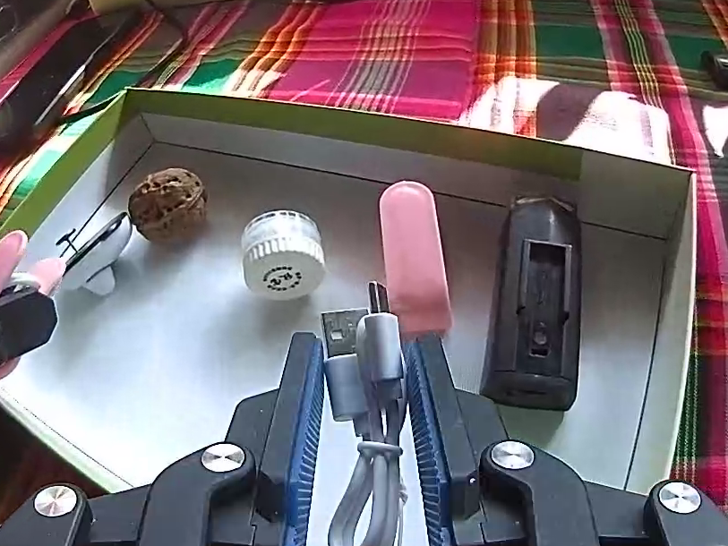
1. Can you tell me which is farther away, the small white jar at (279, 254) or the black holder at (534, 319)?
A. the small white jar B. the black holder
A. the small white jar
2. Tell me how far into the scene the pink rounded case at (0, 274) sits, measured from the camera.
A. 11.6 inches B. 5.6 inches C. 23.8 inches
B. 5.6 inches
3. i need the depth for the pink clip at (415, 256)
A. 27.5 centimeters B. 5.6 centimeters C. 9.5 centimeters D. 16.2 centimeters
D. 16.2 centimeters
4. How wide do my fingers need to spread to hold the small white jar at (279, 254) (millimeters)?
26 millimeters.
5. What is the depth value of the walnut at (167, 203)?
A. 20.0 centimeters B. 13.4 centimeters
A. 20.0 centimeters
